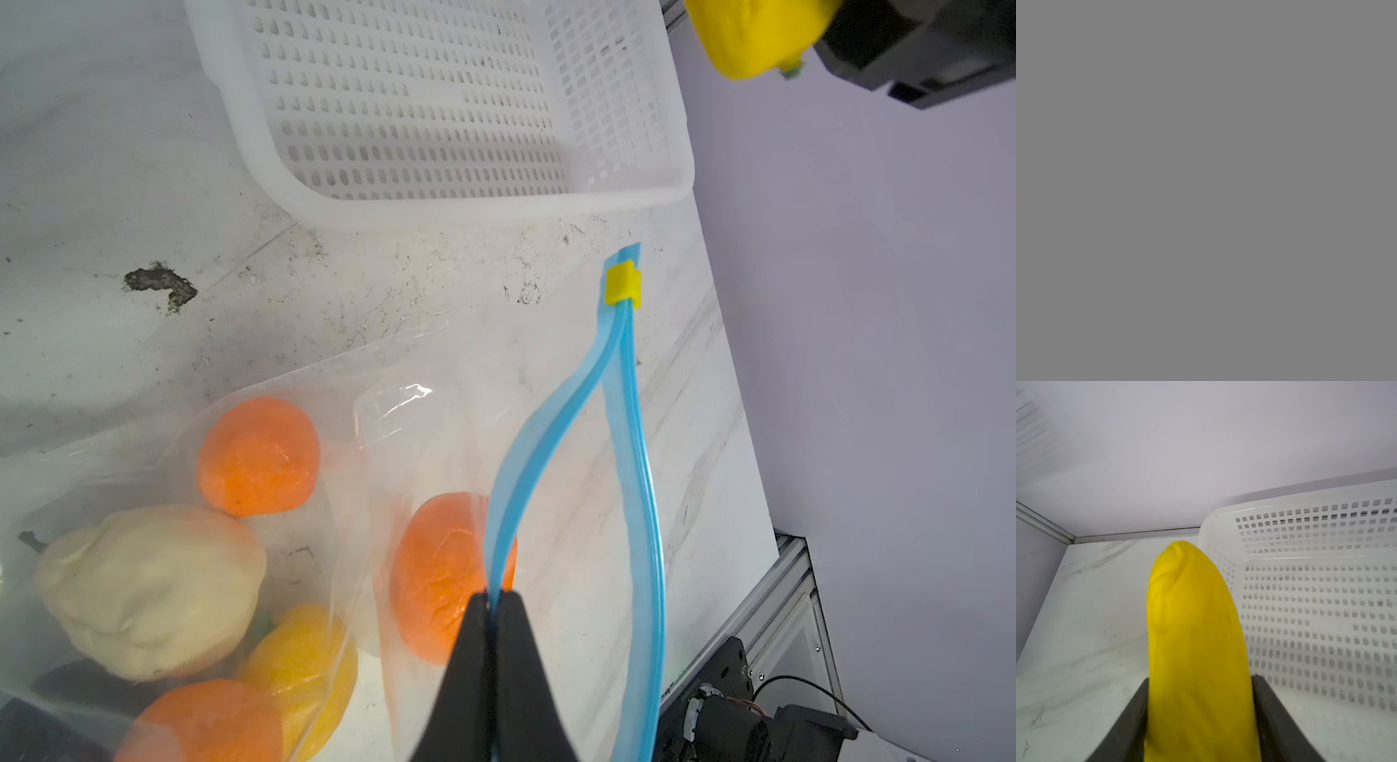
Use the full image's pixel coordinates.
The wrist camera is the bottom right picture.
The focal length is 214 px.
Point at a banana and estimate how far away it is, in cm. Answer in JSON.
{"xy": [1191, 618], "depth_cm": 7.4}
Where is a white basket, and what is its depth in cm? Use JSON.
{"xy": [1363, 496], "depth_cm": 24.4}
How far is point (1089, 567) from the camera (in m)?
0.60
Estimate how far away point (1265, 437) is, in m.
0.27
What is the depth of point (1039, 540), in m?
0.66
